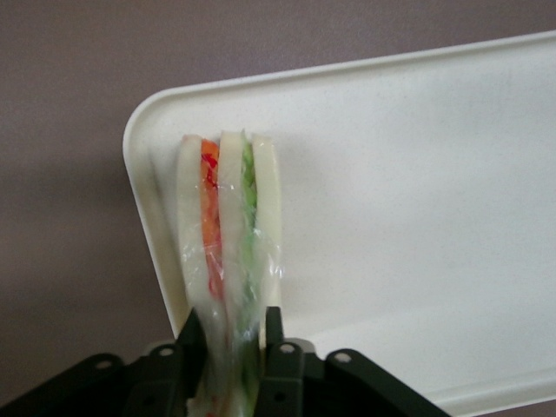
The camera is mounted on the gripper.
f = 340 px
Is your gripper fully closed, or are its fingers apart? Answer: Fingers apart, partly open
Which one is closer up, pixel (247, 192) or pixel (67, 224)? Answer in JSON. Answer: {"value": "pixel (247, 192)"}
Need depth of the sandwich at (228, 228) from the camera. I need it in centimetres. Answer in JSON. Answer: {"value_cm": 15}
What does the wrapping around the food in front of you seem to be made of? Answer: Clear plastic film
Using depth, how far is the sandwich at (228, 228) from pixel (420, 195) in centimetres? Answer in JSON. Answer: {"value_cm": 14}
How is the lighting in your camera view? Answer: Rather dim, but clear enough
